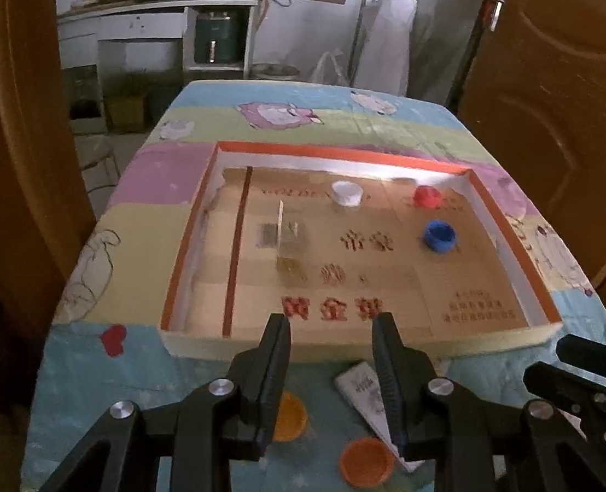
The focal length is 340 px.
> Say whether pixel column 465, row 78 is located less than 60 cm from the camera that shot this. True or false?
False.
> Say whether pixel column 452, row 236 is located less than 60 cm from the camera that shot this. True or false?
True.
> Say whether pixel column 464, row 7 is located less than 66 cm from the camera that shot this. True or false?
False.
